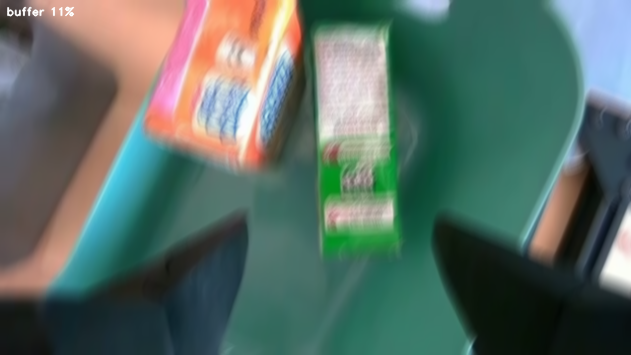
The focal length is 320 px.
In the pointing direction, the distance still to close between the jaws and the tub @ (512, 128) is 51 millimeters.
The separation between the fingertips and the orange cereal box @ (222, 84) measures 68 millimeters.
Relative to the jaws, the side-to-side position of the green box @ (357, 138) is 12 millimeters right.
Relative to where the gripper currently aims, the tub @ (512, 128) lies 82 millimeters right and 24 millimeters up.
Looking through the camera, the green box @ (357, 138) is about 164 millimeters away.
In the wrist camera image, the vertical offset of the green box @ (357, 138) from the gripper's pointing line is 16 millimeters up.
